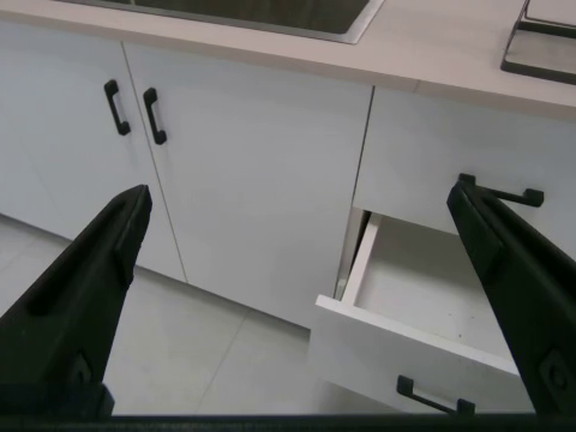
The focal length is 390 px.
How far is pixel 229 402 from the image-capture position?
89.6cm

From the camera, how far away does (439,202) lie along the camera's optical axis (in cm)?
57.1

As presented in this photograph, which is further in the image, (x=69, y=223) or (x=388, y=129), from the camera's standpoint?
(x=69, y=223)

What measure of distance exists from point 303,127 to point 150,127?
28.3 cm

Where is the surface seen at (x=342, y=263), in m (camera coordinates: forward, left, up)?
(0.733, -0.101, -0.088)

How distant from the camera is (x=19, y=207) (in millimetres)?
1039

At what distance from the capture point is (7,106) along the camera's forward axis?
2.537 ft

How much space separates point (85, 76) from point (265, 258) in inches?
18.25

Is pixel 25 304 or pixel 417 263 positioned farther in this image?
pixel 417 263

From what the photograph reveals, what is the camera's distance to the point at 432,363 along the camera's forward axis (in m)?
0.491

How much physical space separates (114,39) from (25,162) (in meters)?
0.506

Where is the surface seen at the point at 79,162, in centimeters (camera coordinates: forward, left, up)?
(81.2, 44.3, 11.4)

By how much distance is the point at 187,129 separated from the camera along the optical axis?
645mm

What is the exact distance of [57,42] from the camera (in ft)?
2.034

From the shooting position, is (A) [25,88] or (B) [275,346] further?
(B) [275,346]

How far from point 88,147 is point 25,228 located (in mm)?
634

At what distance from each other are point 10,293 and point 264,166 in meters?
0.901

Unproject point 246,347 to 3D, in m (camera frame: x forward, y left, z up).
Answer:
(0.975, 0.106, -0.331)

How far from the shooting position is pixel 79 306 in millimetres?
80

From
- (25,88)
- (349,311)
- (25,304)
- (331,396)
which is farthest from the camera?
(331,396)

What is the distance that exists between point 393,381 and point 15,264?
1110 mm

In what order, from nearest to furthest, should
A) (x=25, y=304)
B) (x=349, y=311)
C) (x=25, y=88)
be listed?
1. (x=25, y=304)
2. (x=349, y=311)
3. (x=25, y=88)

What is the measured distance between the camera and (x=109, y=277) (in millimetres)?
96
